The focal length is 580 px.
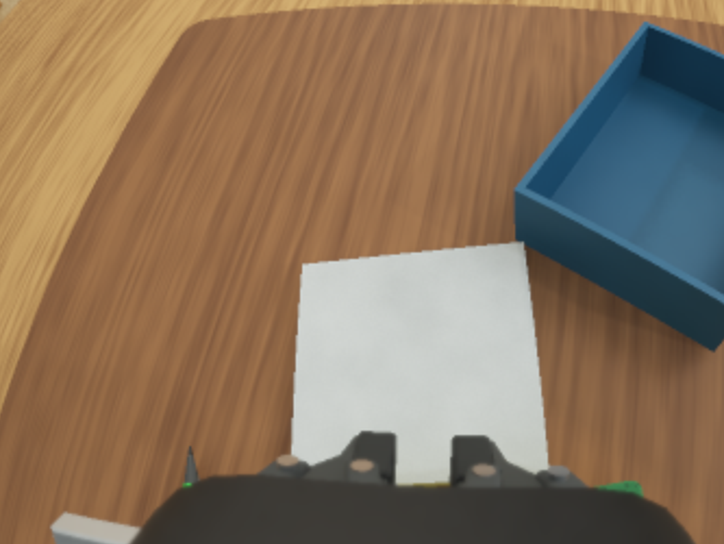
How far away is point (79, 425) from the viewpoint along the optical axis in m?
0.248

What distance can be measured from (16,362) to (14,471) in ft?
0.201

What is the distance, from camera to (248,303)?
0.256 meters

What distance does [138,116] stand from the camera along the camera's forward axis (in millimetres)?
346

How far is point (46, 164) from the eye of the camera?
0.354 metres

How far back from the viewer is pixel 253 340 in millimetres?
247

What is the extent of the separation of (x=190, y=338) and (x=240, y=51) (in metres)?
0.197

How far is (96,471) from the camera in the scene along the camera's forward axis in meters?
0.235

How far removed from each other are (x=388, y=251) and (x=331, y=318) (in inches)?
1.62

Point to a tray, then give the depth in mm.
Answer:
(670, 181), 231 mm

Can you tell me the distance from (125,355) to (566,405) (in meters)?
0.198

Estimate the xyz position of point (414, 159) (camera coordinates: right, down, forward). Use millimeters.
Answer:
(24, -54, 273)

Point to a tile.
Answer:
(420,357)

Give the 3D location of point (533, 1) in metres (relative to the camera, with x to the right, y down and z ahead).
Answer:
(0.101, -0.166, 0.316)

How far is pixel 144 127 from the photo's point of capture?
33.9cm

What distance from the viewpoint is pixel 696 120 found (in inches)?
9.59
